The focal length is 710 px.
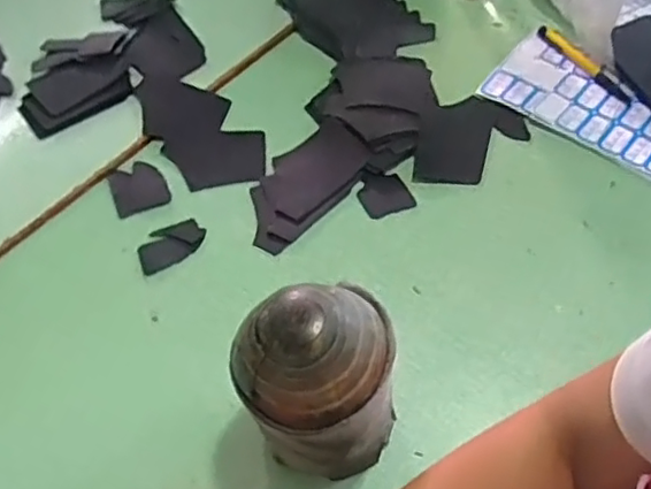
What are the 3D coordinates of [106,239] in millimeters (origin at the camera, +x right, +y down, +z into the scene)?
(-211, -3, 693)

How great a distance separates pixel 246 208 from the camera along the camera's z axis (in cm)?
69.6

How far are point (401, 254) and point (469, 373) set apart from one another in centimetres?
13.5

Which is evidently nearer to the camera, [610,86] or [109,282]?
[109,282]

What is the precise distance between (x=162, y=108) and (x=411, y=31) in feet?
0.94

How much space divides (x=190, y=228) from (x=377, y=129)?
20.8 cm

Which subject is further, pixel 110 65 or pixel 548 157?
pixel 110 65

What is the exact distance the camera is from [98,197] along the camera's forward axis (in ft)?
2.39

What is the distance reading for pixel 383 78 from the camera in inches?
29.96

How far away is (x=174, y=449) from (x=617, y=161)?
48.5cm

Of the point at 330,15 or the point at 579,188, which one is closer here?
the point at 579,188

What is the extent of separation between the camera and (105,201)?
0.73 m

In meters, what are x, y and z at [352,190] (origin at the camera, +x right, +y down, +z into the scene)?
(0.027, -0.051, 0.694)

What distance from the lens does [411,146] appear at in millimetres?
706

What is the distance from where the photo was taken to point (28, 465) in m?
0.56

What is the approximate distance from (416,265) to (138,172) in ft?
1.00

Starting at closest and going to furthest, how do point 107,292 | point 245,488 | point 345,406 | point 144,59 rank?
point 345,406 < point 245,488 < point 107,292 < point 144,59

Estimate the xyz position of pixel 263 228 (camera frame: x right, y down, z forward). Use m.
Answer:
(-0.058, -0.014, 0.679)

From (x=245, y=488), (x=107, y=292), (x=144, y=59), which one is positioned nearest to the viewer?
(x=245, y=488)

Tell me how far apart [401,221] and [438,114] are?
0.13m

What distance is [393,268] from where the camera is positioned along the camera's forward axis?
0.64 meters

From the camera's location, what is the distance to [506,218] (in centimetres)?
66.8

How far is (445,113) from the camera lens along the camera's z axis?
2.397 ft
